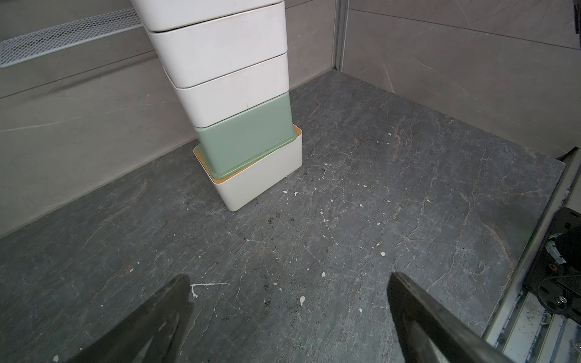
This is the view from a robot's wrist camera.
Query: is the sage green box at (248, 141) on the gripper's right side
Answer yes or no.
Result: no
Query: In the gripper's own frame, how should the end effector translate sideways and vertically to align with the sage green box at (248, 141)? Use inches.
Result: You'd move 3.0 inches to the left and 1.2 inches down.
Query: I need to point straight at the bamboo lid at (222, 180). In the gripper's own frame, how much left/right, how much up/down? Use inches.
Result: To center the bamboo lid at (222, 180) on the tool axis, the gripper moves 4.9 inches to the left and 3.6 inches down.
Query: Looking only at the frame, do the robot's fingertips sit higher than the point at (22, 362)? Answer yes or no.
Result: Yes.
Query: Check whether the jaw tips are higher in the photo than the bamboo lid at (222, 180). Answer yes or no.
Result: No.
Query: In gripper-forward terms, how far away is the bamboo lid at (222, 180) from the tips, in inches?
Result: 10.5 inches forward.
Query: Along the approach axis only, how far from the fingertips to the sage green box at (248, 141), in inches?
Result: Still 11.5 inches.
